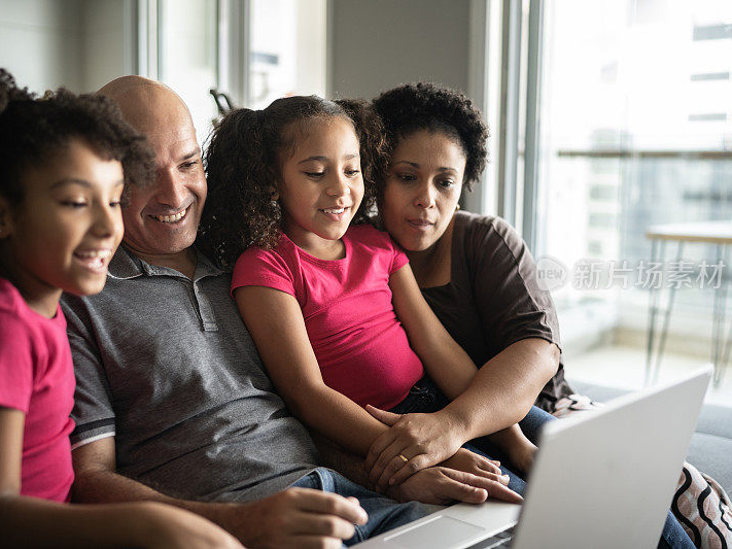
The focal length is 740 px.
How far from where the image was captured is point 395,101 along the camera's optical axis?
1.59m

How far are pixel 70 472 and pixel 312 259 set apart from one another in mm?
577

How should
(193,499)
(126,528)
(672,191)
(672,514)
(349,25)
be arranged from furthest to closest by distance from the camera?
(672,191), (349,25), (672,514), (193,499), (126,528)

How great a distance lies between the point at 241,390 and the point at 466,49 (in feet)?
5.54

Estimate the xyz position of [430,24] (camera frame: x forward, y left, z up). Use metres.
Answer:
(2.57, -0.23, 0.87)

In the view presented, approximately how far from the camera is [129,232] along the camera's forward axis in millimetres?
1252

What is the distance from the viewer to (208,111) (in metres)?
3.84

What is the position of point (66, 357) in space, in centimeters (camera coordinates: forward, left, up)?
(94, 39, -11)

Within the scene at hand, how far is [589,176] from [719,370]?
128cm

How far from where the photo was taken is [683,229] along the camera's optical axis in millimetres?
3352

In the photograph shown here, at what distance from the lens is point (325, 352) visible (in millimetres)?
1335

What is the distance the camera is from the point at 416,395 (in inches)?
55.3

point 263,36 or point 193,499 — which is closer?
point 193,499

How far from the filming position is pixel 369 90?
2796 millimetres

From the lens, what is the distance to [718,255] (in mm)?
3536

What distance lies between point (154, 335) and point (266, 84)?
2.93m

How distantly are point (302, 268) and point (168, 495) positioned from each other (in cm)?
48

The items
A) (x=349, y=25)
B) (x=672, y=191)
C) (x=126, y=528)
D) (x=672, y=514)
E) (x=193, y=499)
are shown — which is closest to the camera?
(x=126, y=528)

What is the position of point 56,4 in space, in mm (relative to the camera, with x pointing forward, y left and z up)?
(3856, 1638, 1425)

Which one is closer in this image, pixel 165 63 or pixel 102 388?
pixel 102 388

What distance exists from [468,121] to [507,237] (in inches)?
10.4

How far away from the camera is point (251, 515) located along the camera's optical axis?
930 millimetres

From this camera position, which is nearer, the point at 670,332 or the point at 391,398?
the point at 391,398
